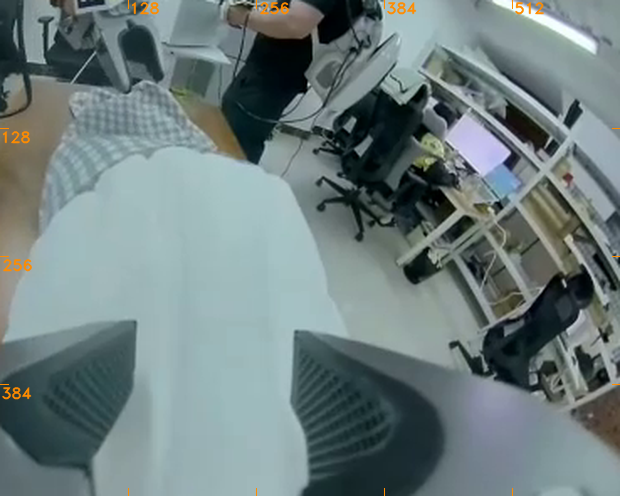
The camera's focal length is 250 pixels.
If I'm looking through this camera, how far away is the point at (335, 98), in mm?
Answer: 1076 mm
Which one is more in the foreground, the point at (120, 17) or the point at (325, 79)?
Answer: The point at (120, 17)
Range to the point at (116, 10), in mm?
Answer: 198 mm
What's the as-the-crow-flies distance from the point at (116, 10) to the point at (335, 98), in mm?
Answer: 1017 mm
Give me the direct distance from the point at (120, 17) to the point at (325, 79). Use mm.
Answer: 985 mm
